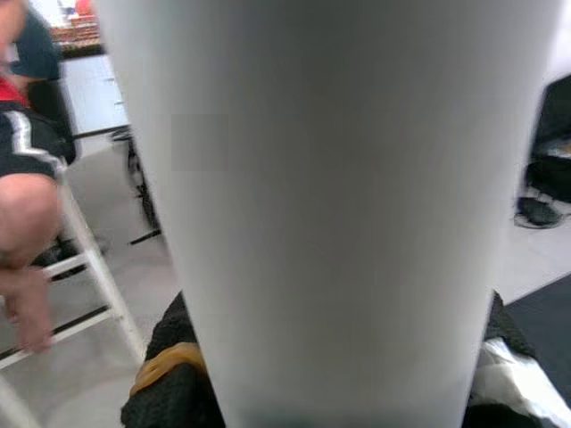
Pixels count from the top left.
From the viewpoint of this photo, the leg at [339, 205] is 6.7 cm away.
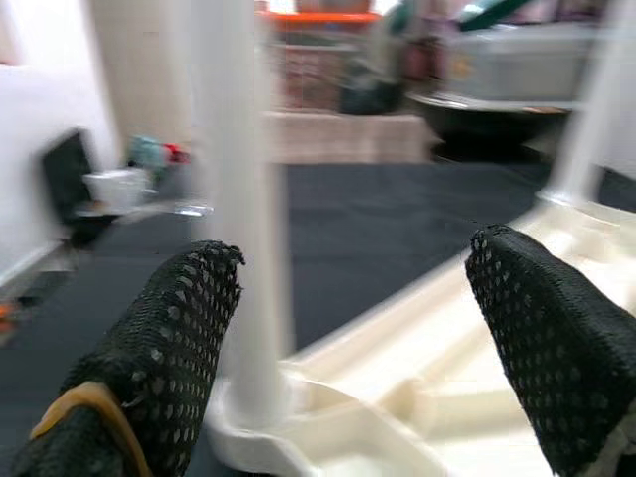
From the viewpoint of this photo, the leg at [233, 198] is 16.3 cm away.
